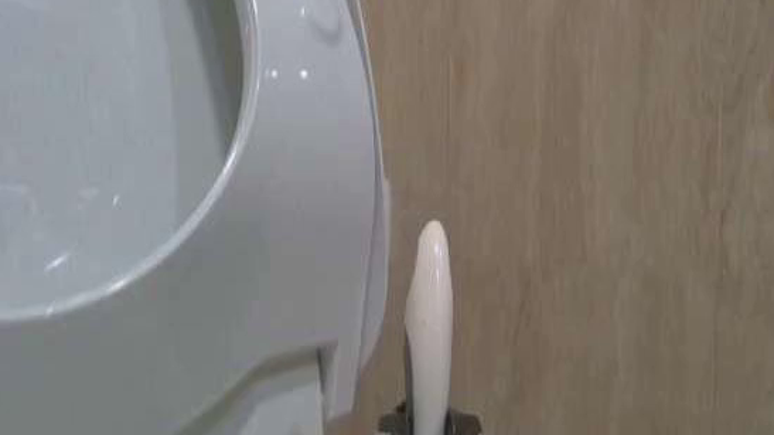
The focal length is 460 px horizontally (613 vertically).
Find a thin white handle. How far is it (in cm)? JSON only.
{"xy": [429, 349], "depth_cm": 20.8}
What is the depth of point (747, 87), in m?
0.41
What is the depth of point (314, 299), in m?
0.27
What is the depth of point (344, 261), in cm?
28.5
